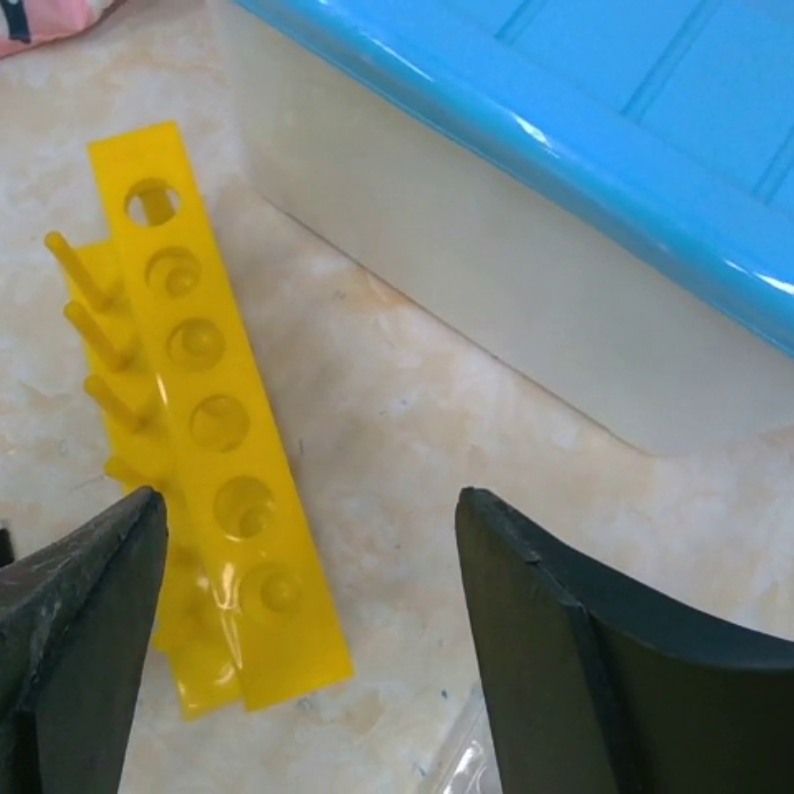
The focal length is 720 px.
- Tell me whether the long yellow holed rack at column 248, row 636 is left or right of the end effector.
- left
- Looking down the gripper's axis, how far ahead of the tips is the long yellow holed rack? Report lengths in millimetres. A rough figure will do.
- 16 millimetres
